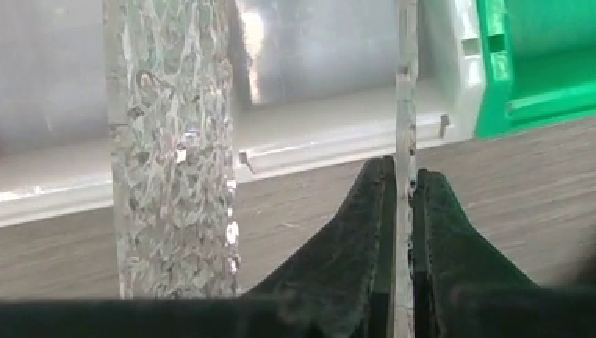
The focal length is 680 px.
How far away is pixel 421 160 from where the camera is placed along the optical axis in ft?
1.172

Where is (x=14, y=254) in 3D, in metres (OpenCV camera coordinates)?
(-0.142, 0.042, 0.383)

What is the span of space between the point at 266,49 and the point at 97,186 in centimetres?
9.9

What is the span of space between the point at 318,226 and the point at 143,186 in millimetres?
236

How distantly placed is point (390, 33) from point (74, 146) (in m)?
0.163

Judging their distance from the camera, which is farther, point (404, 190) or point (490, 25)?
point (490, 25)

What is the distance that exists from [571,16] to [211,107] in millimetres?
229

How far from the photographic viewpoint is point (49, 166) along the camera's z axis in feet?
1.110

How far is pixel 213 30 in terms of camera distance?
0.166 metres

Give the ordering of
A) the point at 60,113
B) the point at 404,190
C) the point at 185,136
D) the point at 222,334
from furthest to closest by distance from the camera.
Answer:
the point at 60,113 > the point at 185,136 > the point at 404,190 > the point at 222,334

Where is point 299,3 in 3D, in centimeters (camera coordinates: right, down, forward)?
(0.1, -8.0, 32.8)

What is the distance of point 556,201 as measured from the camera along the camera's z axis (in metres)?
0.362

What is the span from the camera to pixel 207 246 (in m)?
0.170

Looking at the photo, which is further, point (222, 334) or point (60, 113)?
point (60, 113)

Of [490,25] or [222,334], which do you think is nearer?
[222,334]

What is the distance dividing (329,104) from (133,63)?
203mm

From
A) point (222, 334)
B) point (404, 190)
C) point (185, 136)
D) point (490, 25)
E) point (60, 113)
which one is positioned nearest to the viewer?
point (222, 334)

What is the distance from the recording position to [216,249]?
17.6cm

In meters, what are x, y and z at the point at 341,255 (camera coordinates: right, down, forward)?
(0.006, 0.012, 0.094)

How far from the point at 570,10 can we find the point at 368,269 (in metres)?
0.281

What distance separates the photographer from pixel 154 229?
0.480ft

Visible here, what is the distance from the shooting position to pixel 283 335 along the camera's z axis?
36 millimetres

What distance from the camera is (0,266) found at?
38.6 cm
